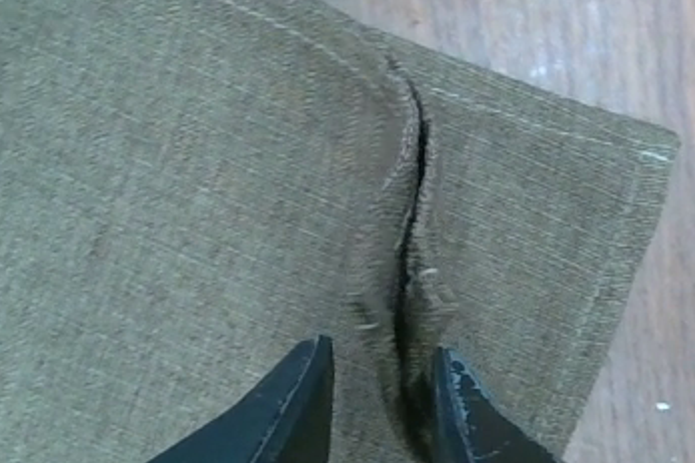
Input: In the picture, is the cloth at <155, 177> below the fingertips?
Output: no
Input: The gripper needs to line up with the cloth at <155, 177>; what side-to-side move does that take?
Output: left 5.2 centimeters
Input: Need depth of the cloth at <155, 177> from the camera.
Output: 17.5 centimeters
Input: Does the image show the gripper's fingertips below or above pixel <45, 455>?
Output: above
